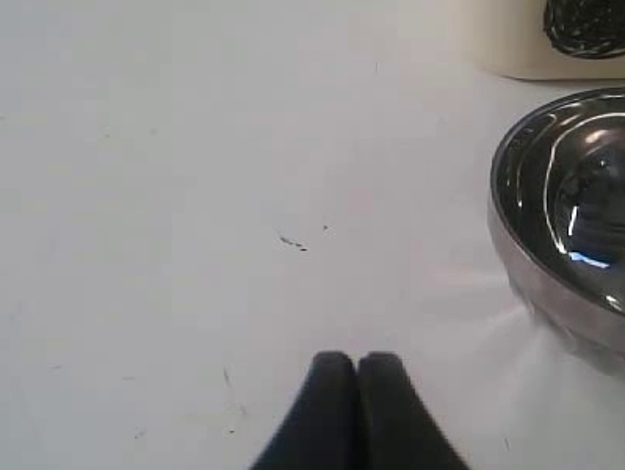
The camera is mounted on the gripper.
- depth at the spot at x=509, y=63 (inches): 15.2
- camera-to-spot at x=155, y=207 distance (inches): 13.4
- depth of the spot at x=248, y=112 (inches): 15.4
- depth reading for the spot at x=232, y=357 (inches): 11.0
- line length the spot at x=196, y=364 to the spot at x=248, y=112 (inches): 6.2
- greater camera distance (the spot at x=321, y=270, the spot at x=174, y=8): spot at x=174, y=8
